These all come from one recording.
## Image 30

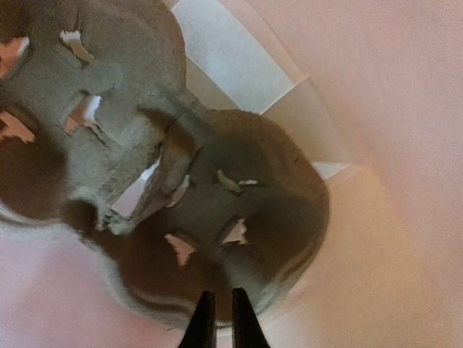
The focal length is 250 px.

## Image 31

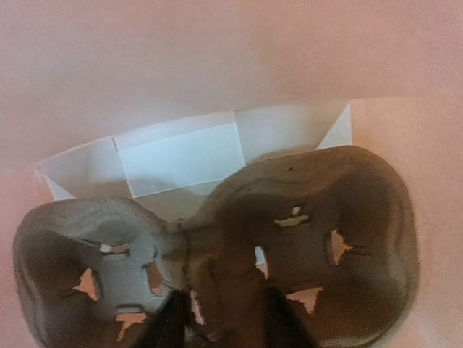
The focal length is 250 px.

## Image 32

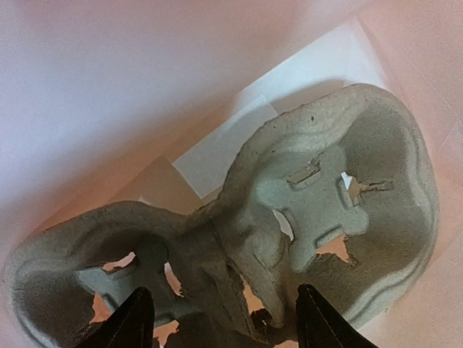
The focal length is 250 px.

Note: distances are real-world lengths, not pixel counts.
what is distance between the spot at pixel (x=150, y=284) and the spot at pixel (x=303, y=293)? 2.8 inches.
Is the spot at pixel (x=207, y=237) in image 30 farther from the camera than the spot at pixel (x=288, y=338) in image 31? Yes.
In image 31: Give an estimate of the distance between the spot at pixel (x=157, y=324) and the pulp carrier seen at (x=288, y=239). 2.6 inches.
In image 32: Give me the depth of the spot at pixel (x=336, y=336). 2.3 inches.
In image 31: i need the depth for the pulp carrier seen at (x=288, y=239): 4.2 inches.
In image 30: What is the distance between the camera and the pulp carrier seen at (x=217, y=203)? 4.8 inches.
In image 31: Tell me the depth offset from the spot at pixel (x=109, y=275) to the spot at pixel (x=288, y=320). -1.9 inches.
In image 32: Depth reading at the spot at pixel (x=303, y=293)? 3.5 inches.
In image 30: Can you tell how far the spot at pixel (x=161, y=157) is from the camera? 4.4 inches.
